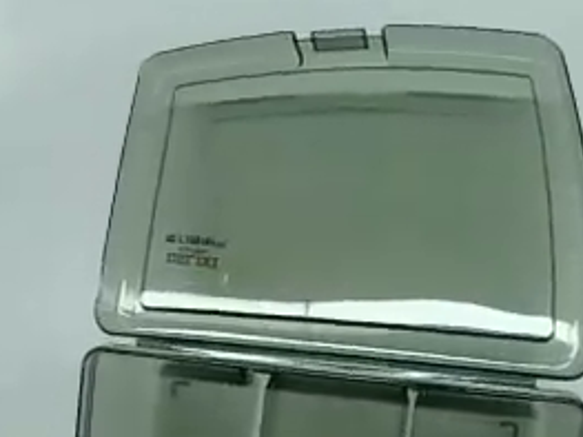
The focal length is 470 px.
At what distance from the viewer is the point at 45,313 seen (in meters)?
0.211

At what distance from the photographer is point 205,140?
0.592ft

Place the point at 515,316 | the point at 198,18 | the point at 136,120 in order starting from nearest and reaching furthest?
the point at 515,316 → the point at 136,120 → the point at 198,18

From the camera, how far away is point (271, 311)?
0.492ft

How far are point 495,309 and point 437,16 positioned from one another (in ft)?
0.474

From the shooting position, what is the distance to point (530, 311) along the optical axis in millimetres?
130

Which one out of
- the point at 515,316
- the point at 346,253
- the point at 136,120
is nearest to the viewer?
the point at 515,316

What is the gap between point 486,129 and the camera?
0.528 ft

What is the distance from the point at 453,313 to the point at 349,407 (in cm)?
5.4

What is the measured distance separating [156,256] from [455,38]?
13.7 centimetres

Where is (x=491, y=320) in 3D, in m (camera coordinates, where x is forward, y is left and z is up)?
(0.133, -0.062, -0.028)

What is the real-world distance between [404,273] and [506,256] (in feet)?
0.116

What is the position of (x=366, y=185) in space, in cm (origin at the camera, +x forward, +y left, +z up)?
(16.5, -2.7, 1.2)

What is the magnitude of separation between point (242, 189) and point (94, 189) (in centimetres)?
9.9

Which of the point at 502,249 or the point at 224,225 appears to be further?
the point at 224,225

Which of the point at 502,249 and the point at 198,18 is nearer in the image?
the point at 502,249

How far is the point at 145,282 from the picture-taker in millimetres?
160

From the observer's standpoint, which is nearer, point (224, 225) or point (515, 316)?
point (515, 316)

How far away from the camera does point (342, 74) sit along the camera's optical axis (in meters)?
0.175

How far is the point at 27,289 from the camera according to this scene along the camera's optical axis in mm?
219

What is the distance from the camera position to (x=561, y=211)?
0.442 ft

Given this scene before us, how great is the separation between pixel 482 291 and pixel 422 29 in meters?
0.094

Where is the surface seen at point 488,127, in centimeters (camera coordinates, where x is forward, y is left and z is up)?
(16.1, -7.2, 3.7)
